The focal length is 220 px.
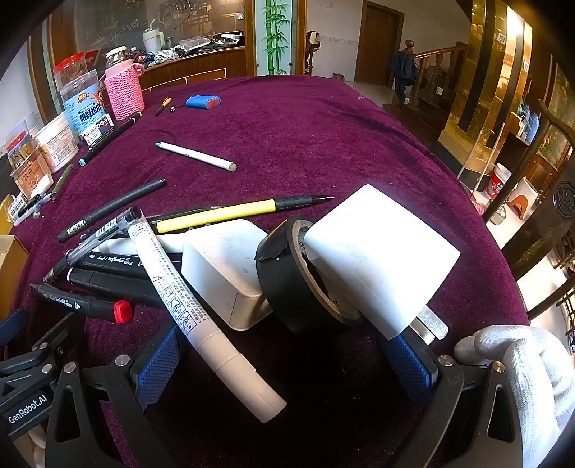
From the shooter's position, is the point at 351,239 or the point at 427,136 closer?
the point at 351,239

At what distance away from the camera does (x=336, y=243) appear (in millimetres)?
80

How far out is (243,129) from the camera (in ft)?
0.816

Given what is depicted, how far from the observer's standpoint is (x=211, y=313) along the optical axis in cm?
10.6

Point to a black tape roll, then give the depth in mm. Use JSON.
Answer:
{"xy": [295, 281], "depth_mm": 75}

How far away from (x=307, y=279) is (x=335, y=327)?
2.2 cm

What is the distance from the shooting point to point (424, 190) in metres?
0.182

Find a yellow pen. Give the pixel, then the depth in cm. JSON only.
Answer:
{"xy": [234, 211], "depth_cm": 14.5}

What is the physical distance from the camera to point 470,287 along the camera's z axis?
0.391ft

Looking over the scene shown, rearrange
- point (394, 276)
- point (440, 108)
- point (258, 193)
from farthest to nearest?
point (440, 108)
point (258, 193)
point (394, 276)

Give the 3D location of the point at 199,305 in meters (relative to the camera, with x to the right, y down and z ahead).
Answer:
(-0.038, 0.026, 0.093)

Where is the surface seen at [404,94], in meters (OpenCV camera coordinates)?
(1.668, -2.127, 2.174)

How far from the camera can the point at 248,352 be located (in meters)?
0.103

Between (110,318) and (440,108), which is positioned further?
(440,108)

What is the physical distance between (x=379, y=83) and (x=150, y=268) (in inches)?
207.68

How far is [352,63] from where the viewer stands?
121.44 inches

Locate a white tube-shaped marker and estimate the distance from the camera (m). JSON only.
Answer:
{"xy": [201, 324], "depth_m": 0.086}

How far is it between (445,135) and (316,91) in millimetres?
1933

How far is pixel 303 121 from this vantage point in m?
0.265

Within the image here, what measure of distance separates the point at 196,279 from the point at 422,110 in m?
3.291
